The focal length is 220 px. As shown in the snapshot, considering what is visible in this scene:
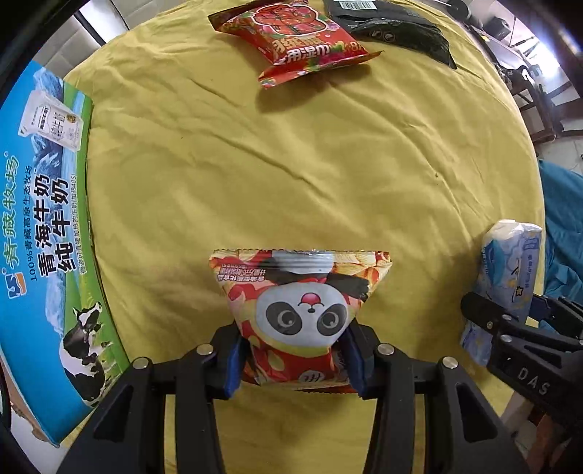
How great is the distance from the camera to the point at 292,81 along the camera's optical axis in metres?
0.117

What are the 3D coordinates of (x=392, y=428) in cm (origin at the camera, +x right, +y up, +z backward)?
(2.6, -4.7, -4.0)

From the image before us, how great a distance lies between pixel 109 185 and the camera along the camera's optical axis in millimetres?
121

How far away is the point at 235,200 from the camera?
123mm

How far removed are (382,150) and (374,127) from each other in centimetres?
1.6

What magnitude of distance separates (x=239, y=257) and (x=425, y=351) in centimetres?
14.0

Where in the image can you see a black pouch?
(394, 28)

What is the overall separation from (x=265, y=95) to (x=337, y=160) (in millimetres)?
64

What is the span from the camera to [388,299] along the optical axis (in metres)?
0.125

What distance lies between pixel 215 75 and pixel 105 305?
18.9 centimetres

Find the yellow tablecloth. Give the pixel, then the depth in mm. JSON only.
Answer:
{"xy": [291, 164], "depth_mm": 121}

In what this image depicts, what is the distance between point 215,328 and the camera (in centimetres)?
12.7

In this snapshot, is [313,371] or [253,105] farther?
[253,105]

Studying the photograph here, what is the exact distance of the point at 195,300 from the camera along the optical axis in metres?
0.126

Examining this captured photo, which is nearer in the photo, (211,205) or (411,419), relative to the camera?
(411,419)

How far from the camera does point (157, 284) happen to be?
0.125 metres

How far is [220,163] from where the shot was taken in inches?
4.78

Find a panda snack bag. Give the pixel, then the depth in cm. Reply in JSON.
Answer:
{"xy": [299, 306], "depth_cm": 7.7}

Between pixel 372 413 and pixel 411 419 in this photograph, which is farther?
pixel 372 413

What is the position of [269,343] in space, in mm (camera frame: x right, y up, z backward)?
(-9, -35, -77)
